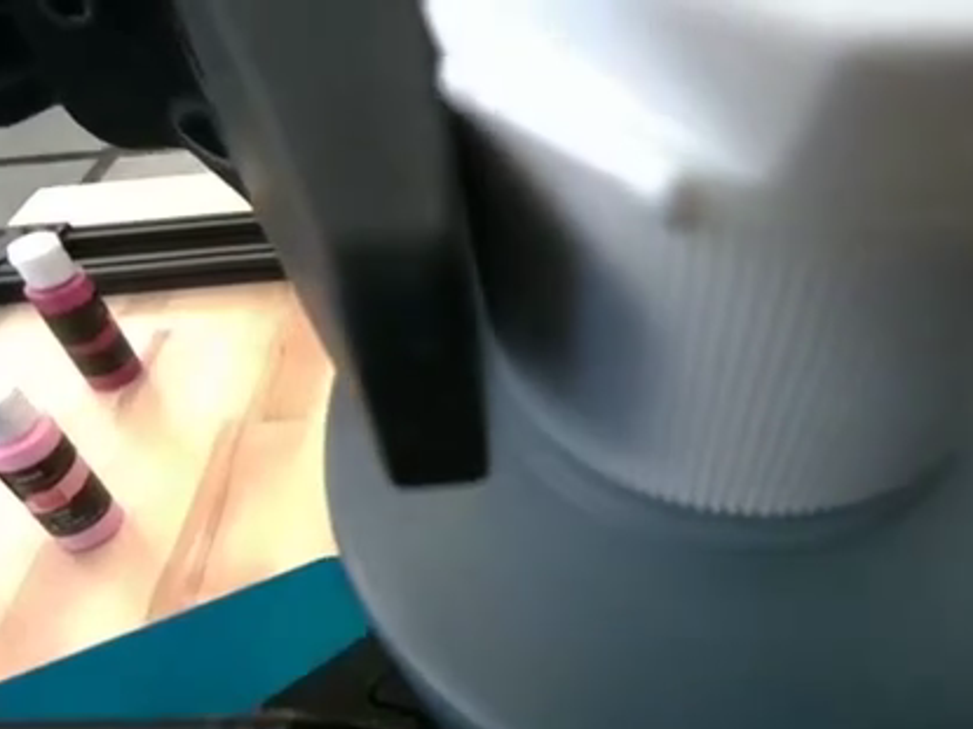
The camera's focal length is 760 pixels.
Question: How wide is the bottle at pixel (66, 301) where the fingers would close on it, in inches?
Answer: Around 1.3 inches

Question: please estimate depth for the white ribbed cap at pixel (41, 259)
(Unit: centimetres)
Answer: Around 42.8 centimetres

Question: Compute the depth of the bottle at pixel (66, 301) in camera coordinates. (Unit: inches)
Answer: Around 17.3 inches

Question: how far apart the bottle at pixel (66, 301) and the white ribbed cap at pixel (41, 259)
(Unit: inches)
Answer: Around 1.0 inches

